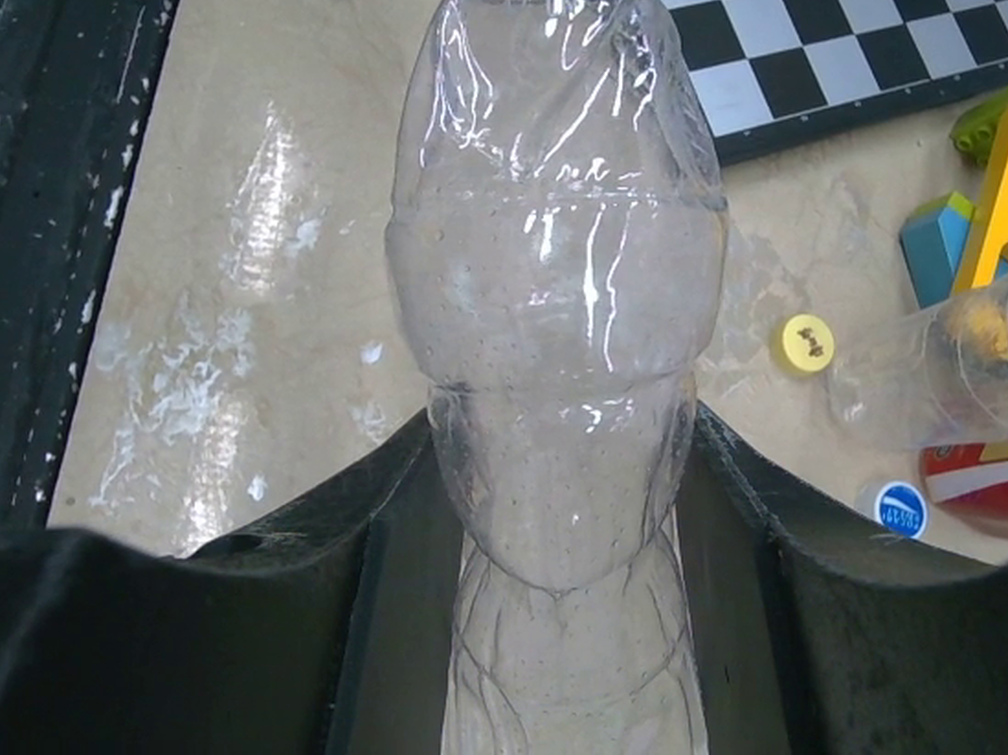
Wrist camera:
Where should a robot be, left or right of the yellow cap located at 805,340, to pull it away from the side edge of the picture it's nearest?
1. left
2. right
-> 1
If a printed copy of the photo were rotated by 180 degrees once, where would the chessboard located at 819,24 be, left or right?
1. left
2. right
-> 1
